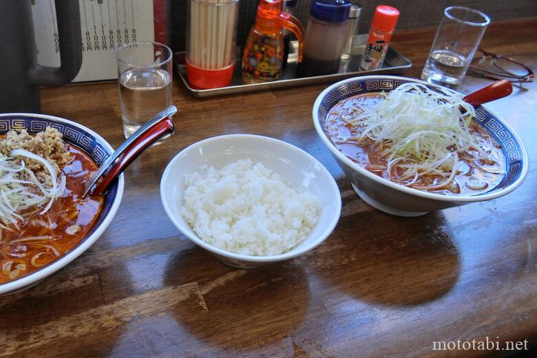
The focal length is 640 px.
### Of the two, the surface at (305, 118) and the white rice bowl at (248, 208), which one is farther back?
The surface at (305, 118).

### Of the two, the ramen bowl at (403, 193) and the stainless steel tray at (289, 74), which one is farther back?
The stainless steel tray.

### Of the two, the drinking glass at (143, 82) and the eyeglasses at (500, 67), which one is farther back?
The eyeglasses.

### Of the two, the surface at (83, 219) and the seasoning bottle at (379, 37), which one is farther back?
The seasoning bottle at (379, 37).

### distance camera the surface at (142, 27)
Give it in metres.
0.698 m.

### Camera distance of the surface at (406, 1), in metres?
0.895 m.

